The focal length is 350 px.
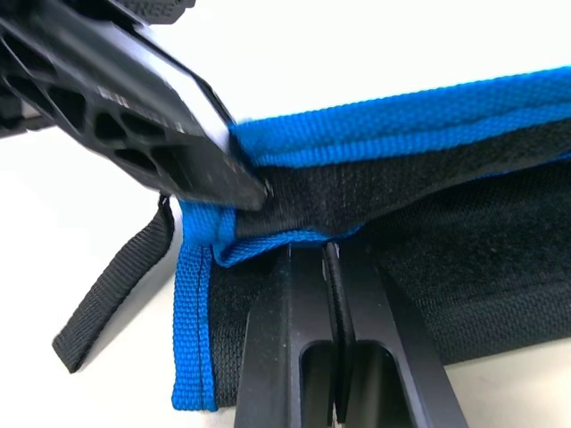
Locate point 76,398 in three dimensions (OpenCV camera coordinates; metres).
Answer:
(-0.057, 0.050, 0.094)

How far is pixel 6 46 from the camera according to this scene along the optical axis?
0.07m

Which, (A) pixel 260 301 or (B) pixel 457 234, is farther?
(B) pixel 457 234

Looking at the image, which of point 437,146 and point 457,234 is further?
point 457,234

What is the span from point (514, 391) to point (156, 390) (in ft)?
0.29

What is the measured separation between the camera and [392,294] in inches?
2.67

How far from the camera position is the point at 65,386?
0.10 meters

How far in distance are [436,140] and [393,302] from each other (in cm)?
3.3

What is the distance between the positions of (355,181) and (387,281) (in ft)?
0.07

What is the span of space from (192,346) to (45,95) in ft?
0.22

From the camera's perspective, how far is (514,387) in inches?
3.25

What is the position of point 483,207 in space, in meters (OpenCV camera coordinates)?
(0.055, -0.002, 0.097)

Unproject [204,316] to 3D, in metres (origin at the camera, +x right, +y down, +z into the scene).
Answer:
(-0.022, 0.027, 0.091)

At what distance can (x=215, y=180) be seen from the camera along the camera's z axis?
7.8cm

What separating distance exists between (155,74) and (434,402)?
0.262ft

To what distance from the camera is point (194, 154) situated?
0.07 metres

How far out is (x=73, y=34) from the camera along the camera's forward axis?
72 millimetres

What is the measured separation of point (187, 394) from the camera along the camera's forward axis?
8.4 cm

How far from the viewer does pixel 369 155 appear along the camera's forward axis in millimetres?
71

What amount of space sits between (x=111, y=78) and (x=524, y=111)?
0.268ft

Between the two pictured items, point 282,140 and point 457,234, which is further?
point 457,234
